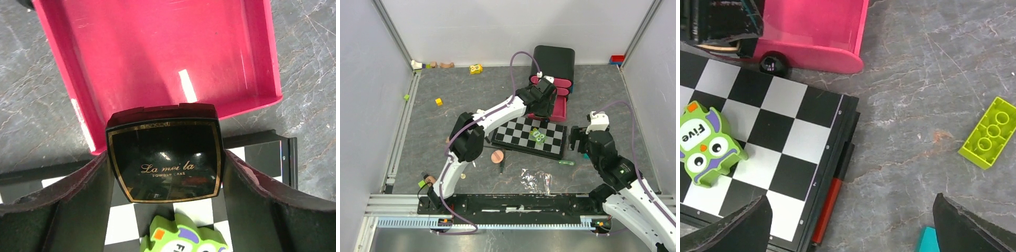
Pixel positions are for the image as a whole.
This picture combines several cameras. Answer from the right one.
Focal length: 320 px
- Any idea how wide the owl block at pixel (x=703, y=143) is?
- 5 centimeters
